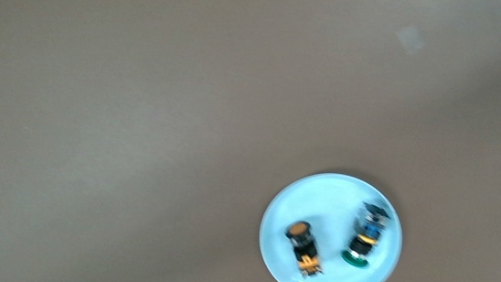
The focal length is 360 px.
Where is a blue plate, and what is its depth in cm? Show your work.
Location: (327, 200)
Opposite edges: (260, 238), (400, 238)
Size in the image = 400 - 260 = 140 px
True size: about 18.7 cm
Depth = focal length * true size / size in the image = 360 * 18.7 / 140 = 48.1 cm
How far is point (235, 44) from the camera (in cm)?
43.4
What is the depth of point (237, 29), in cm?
43.1
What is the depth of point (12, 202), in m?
0.493
